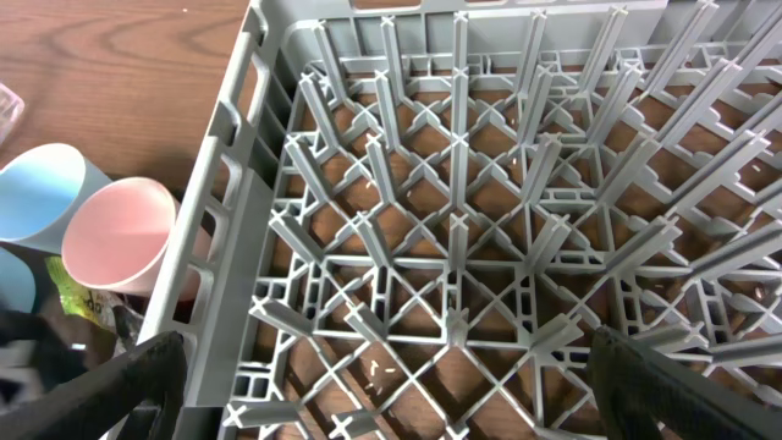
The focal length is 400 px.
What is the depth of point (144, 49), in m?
0.459
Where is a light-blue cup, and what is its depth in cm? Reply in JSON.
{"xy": [50, 179], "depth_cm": 30.1}
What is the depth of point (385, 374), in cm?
26.8
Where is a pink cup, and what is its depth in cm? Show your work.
Location: (120, 226)
Endpoints: (100, 289), (136, 177)
Apparent size = sqrt((136 - 100)^2 + (289 - 177)^2) = 118 px
True size ≈ 7.6 cm
Depth = focal length * true size / apparent size = 400 * 7.6 / 118 = 25.8 cm
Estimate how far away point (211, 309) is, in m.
0.249
